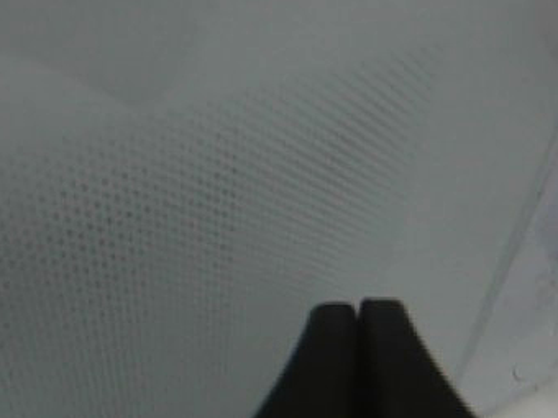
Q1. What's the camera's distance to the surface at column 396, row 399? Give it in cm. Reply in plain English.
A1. From the viewpoint of this photo, the surface at column 396, row 399 is 9.0 centimetres away.

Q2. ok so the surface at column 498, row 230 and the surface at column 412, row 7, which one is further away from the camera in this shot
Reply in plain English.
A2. Of the surface at column 498, row 230 and the surface at column 412, row 7, the one farther from the camera is the surface at column 498, row 230.

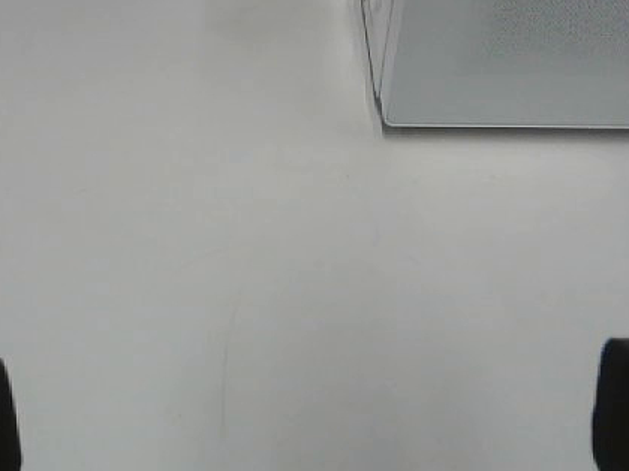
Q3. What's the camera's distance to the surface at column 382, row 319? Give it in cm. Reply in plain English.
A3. From the viewpoint of this photo, the surface at column 382, row 319 is 41.7 centimetres away.

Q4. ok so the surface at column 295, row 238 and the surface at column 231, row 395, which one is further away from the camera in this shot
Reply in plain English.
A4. Of the surface at column 295, row 238 and the surface at column 231, row 395, the one farther from the camera is the surface at column 295, row 238.

